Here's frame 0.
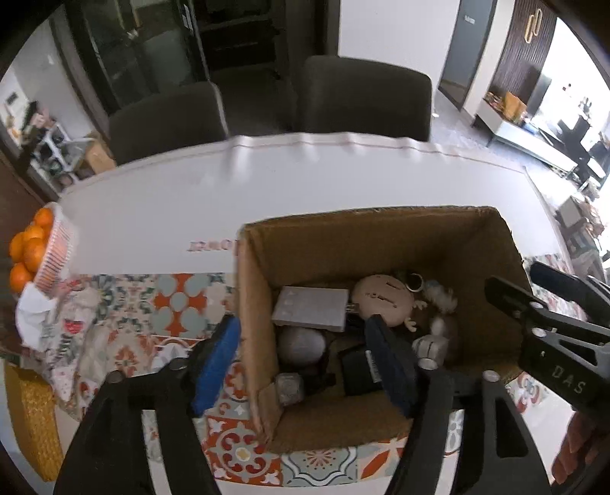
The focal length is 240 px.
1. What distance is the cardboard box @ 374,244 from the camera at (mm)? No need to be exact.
201 millimetres
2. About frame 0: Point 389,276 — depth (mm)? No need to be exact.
268 millimetres
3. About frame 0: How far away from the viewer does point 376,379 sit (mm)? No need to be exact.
216 millimetres
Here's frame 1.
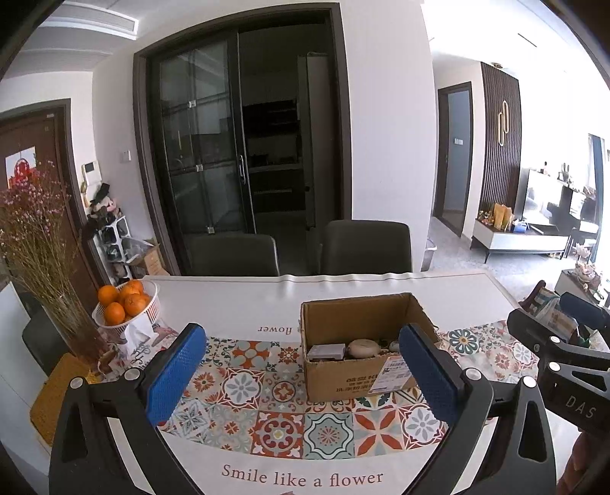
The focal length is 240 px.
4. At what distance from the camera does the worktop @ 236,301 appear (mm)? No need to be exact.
714 millimetres
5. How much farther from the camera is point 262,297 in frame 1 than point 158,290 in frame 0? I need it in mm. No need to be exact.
427 millimetres
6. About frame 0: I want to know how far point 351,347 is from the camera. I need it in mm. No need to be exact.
244 millimetres
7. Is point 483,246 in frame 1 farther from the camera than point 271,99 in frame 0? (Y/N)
Y
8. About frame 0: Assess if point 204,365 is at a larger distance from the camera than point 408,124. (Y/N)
N
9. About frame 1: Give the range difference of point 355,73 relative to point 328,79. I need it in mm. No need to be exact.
-200 millimetres
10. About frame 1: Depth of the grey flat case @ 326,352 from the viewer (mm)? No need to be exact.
467 millimetres
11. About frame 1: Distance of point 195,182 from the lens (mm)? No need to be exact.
1617 millimetres
